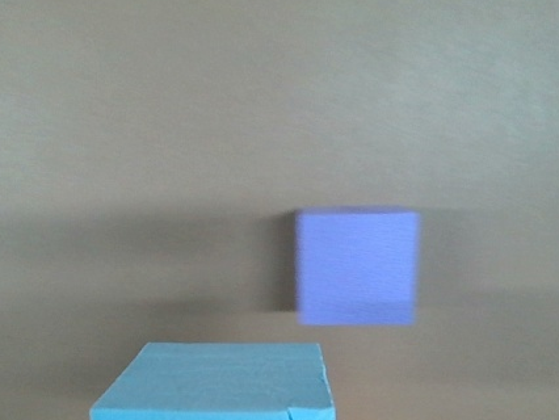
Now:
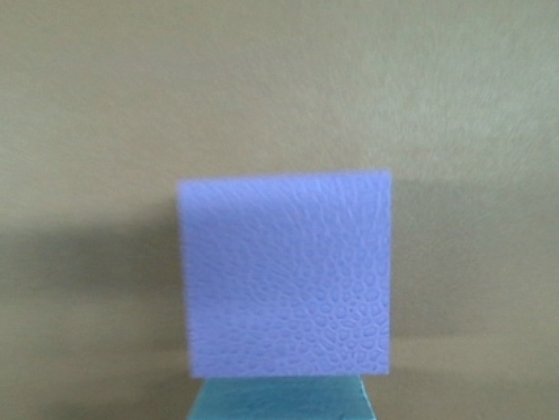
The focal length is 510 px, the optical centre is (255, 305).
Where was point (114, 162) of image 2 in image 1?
[239, 193]
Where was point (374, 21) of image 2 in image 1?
[406, 109]
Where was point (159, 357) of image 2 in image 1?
[262, 317]
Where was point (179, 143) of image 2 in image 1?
[281, 182]
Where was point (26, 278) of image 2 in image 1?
[178, 266]
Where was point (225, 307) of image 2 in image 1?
[323, 285]
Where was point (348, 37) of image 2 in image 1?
[390, 118]
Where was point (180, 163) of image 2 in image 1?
[281, 194]
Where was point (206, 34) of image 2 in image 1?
[301, 115]
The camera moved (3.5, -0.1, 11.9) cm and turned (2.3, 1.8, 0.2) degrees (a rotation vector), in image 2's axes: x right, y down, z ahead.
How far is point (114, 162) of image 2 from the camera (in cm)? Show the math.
Match in image 1: (239, 193)
Lens distortion: small
Corrected for the turn = (239, 193) rotated by (-2.3, -1.8, -0.2) degrees = (223, 214)
Disparity in x = 223 - 114 = 109 px
Pixels from centre = 223 - 255 = -32 px
Depth = (focal length · move right - pixels from centre · move ahead) / disparity = (510 · 3.5 - (-32) · 11.9) / 109 = (1785 - (-380.8)) / 109 = 2165.8 / 109 = 19.9 cm
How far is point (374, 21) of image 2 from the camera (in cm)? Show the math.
Match in image 1: (406, 109)
Lens distortion: small
Corrected for the turn = (406, 109) rotated by (-2.3, -1.8, -0.2) degrees = (386, 133)
Disparity in y = 133 - 21 = 112 px
Pixels from centre = 133 - 305 = -172 px
Depth = (focal length · move down - pixels from centre · move ahead) / disparity = (510 · (-0.1) - (-172) · 11.9) / 112 = (-51 - (-2046.8)) / 112 = 1995.8 / 112 = 17.8 cm
